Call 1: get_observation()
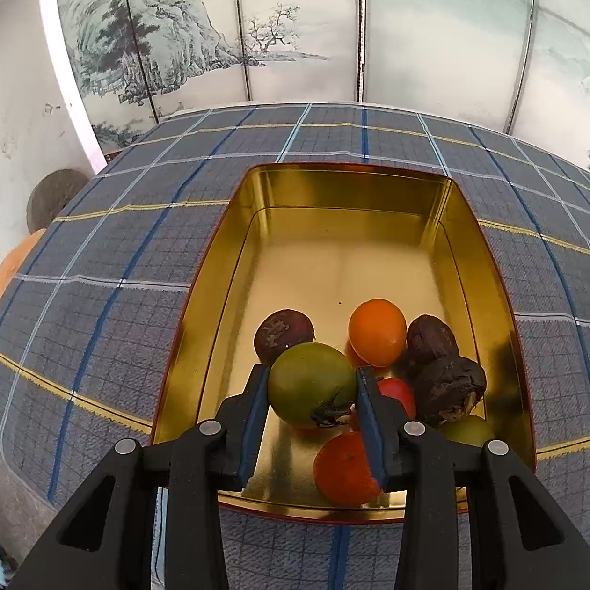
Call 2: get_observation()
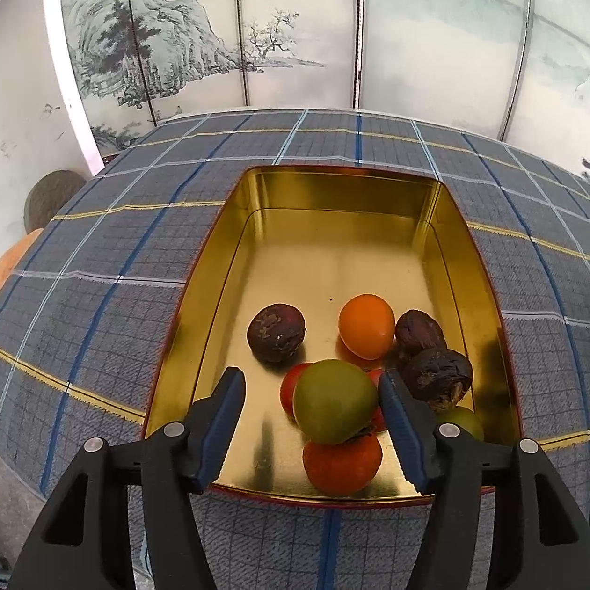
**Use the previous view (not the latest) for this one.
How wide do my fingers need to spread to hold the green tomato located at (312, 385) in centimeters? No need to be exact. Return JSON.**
{"result_cm": 4}

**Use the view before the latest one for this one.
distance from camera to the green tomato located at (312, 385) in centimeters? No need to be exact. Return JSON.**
{"result_cm": 10}

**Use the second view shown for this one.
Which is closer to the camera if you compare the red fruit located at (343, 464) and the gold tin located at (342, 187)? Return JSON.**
{"result": "red fruit"}

